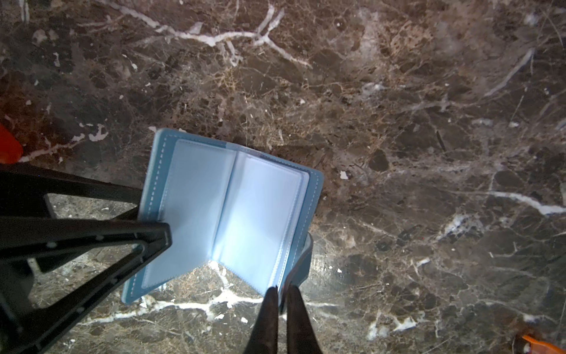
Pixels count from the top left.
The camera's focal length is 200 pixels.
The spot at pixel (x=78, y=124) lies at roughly 192 mm from the camera.
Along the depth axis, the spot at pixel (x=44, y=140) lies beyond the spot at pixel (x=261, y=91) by 27 mm.
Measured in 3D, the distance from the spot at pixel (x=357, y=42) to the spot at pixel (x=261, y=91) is 85 mm.
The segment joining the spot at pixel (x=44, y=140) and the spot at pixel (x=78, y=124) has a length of 42 mm.
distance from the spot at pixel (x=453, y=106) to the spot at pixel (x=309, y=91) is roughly 113 mm
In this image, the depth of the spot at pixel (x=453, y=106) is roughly 156 mm.
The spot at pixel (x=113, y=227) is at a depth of 96 mm.
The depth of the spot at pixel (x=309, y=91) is 167 mm.
